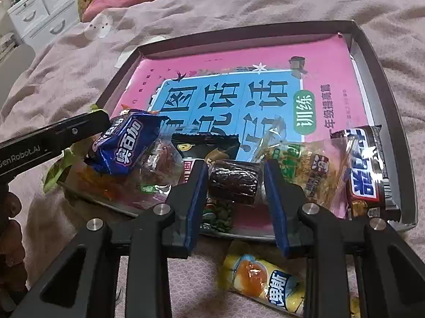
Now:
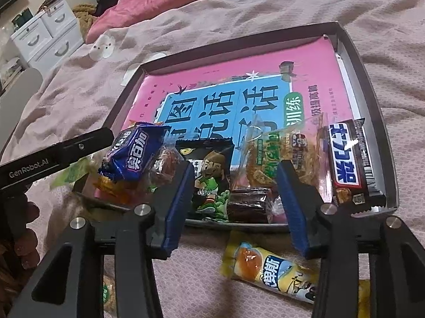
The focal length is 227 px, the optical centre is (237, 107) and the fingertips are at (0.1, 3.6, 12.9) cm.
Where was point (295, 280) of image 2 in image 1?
[304, 299]
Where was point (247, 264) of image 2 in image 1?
[250, 279]
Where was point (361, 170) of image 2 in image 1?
[378, 182]
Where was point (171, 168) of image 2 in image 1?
[166, 165]
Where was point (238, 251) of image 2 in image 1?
[239, 263]
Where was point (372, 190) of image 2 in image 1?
[389, 204]
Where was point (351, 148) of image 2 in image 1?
[369, 157]
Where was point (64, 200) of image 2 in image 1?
[48, 189]
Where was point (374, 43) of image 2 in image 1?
[389, 48]
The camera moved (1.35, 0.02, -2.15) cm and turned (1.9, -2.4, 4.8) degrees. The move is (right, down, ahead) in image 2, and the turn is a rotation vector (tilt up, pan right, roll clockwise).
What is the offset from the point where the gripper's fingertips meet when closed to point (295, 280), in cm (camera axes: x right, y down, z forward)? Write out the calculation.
Match in image 1: (304, 299)
Lens distortion: too large to triangulate
Estimated depth ≈ 9.9 cm
Right of the camera ≈ 3.4 cm
Down from the camera ≈ 9.9 cm
Offset = (right, down, depth) - fingertips = (3.4, 9.9, 9.9) - (0.1, 3.6, 12.9) = (3.3, 6.3, -3.0) cm
Would closing now pinch that exact spot? no
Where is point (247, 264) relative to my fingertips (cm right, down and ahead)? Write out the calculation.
Match in image 1: (250, 279)
Lens distortion: too large to triangulate
Estimated depth ≈ 12.1 cm
Right of the camera ≈ 0.6 cm
Down from the camera ≈ 10.2 cm
Offset = (right, down, depth) - fingertips = (0.6, 10.2, 12.1) - (0.1, 3.6, 12.9) = (0.5, 6.6, -0.8) cm
Would closing now pinch that exact spot? no
